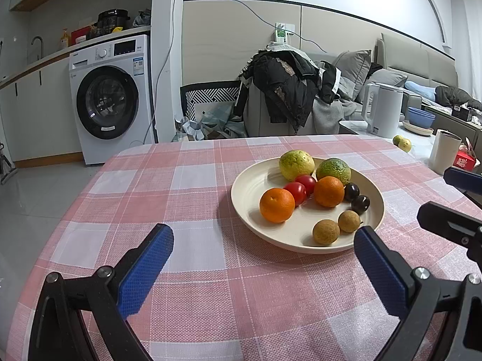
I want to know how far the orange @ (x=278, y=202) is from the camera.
The camera is 23.5cm from the orange @ (x=278, y=202).
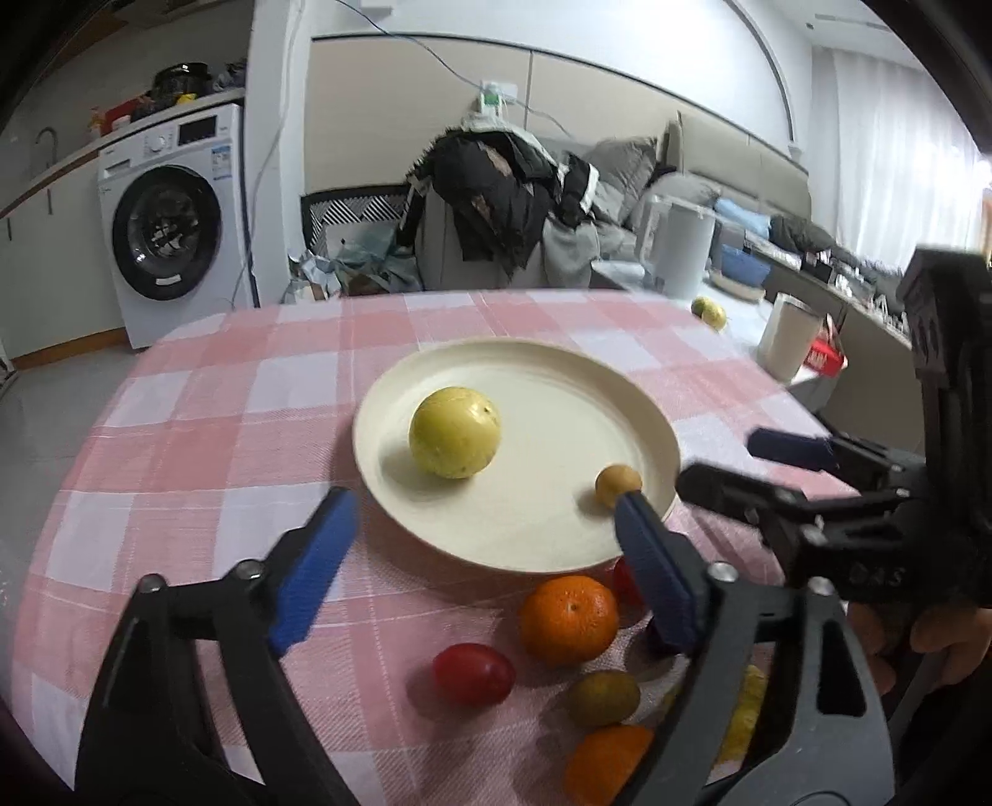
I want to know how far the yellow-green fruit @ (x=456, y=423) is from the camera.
The camera is 18.8cm from the yellow-green fruit @ (x=456, y=423).
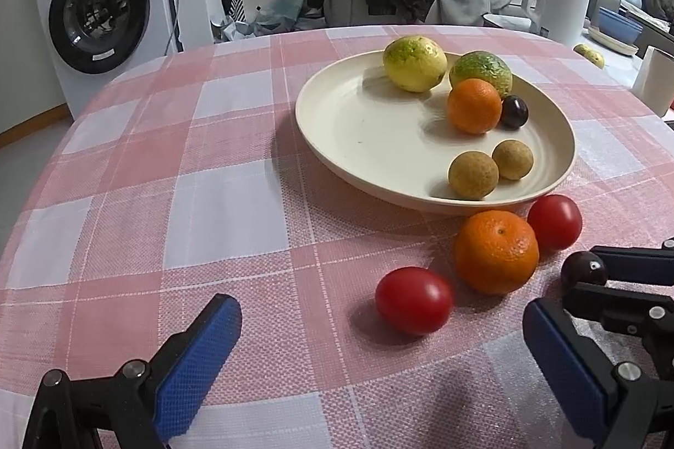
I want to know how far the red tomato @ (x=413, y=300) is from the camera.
The camera is 12.6cm from the red tomato @ (x=413, y=300).
